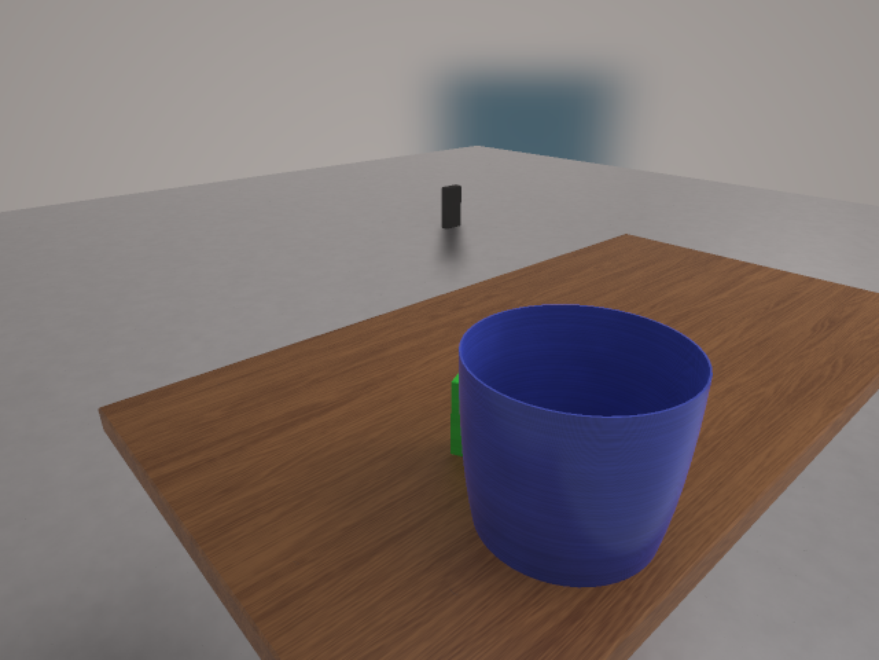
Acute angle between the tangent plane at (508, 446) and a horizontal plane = 89°
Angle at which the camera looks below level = 25°
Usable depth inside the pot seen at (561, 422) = 0.141 m
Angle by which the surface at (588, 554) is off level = 82°
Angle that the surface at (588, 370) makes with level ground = 87°
